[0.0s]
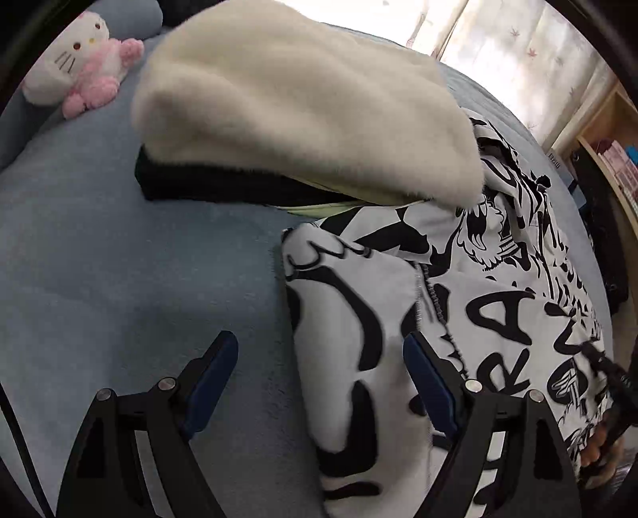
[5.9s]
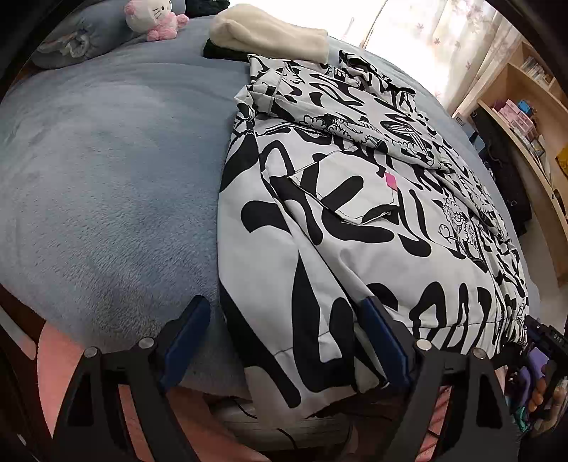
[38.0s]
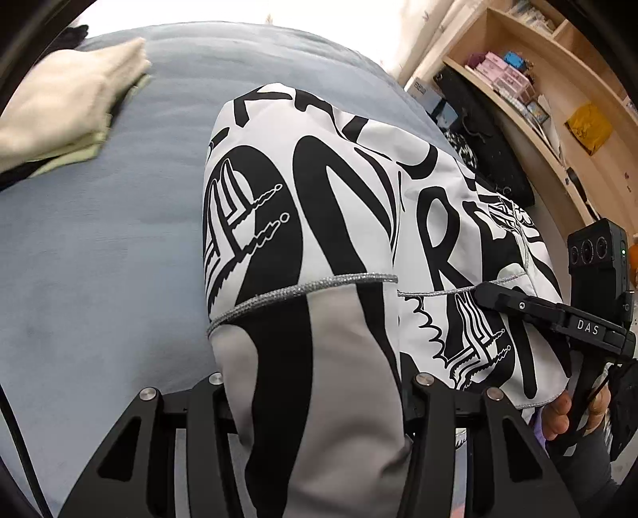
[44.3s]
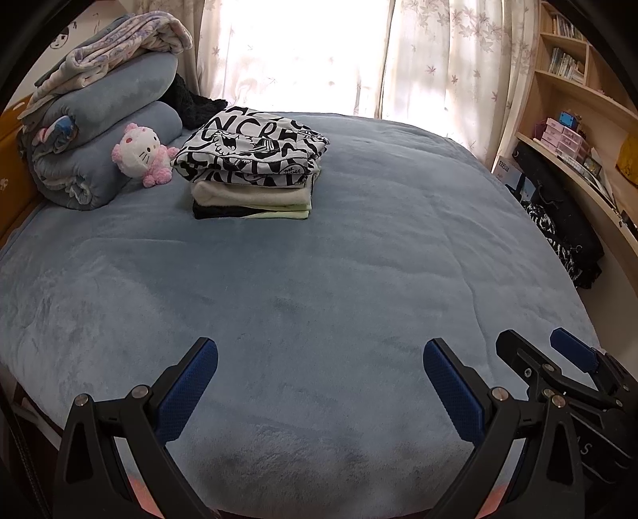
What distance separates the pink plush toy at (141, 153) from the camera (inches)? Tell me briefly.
Looks like 20.1 in.
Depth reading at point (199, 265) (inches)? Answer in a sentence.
Point (199, 265) sits about 15.4 in away.
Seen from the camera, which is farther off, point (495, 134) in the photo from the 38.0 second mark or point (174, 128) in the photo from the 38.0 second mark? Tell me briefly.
point (495, 134) in the photo from the 38.0 second mark
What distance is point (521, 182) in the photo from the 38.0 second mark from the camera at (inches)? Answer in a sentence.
The depth is 26.1 in.
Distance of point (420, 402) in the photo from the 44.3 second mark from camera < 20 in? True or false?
true
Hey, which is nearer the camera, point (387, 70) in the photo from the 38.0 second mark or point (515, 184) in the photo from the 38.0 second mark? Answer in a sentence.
Point (515, 184) in the photo from the 38.0 second mark is the nearer one.
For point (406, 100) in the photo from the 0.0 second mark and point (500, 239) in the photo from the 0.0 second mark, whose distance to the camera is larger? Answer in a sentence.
It's point (500, 239) in the photo from the 0.0 second mark.
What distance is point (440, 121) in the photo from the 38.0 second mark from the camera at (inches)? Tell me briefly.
35.6 in from the camera.
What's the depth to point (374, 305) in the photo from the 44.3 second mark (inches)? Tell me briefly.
13.8 in or so.
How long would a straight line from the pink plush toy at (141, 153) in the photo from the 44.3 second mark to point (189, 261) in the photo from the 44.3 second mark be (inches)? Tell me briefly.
Close to 17.1 in.
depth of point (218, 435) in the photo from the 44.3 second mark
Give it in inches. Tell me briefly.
Around 8.1 in.
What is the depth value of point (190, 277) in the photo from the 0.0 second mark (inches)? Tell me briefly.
Somewhere near 5.0 in.
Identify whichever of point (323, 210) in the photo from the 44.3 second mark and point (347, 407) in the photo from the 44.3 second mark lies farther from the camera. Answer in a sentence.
Point (323, 210) in the photo from the 44.3 second mark is farther.
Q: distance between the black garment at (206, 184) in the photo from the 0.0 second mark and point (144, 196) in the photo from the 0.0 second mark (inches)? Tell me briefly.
Looks like 2.1 in.
